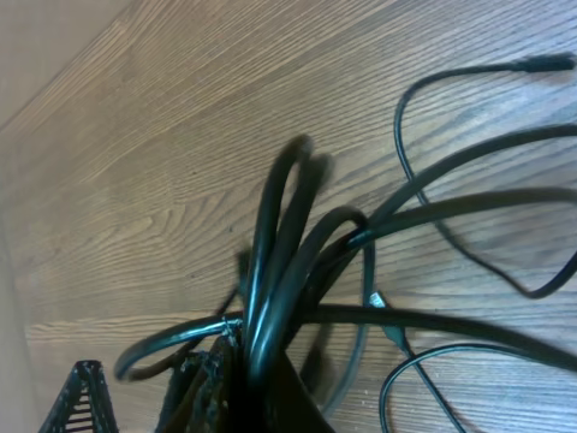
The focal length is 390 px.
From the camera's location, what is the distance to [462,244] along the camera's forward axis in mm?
288

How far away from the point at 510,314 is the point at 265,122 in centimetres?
25.0

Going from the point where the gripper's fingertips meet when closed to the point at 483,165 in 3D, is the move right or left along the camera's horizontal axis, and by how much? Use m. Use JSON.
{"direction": "right", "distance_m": 0.140}

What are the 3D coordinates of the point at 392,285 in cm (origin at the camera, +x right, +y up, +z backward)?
(8.2, -5.5, -31.8)

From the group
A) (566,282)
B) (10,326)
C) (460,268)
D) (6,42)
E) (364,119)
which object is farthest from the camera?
(10,326)

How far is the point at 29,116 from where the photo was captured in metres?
0.629

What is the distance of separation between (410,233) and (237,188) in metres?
0.174

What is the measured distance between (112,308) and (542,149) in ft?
1.746

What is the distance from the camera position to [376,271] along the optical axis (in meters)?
0.323

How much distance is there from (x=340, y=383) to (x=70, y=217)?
1.562 ft

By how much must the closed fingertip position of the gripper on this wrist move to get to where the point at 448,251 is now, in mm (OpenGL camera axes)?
(124, 9, -198)

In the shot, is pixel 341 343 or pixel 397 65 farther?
pixel 341 343

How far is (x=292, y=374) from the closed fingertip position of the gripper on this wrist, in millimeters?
24

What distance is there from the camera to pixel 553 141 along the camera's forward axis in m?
0.253

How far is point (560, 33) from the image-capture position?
245mm

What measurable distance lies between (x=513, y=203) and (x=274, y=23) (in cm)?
24.6

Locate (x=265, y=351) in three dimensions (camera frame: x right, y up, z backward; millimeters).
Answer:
(-5, -28, -80)

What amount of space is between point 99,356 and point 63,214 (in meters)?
0.230

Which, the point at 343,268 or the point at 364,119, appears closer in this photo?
the point at 364,119

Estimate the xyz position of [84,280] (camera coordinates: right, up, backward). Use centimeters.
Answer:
(-31.5, -9.9, -57.8)

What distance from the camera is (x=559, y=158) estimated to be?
252 mm

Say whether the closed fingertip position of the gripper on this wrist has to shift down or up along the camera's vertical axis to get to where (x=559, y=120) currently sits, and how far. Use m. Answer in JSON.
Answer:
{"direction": "up", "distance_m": 0.093}

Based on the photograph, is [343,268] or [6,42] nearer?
[343,268]

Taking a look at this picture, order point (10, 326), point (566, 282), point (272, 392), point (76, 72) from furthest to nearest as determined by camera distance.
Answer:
point (10, 326) > point (76, 72) > point (566, 282) > point (272, 392)

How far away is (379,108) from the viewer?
309mm

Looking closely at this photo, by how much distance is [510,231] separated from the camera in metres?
0.270

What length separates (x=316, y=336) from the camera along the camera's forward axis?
36.2cm
